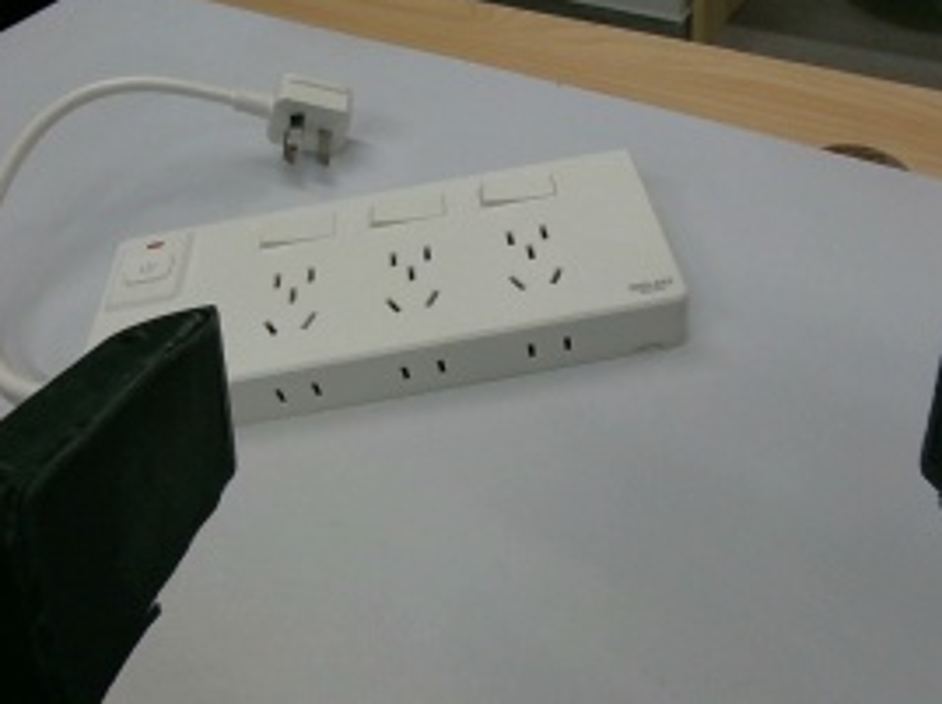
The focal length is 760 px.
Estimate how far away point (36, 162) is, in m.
0.411
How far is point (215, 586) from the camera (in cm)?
22.8
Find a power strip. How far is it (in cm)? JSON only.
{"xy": [425, 288], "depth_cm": 27.0}
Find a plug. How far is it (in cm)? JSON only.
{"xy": [313, 103], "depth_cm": 34.6}
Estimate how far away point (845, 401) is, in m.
0.245
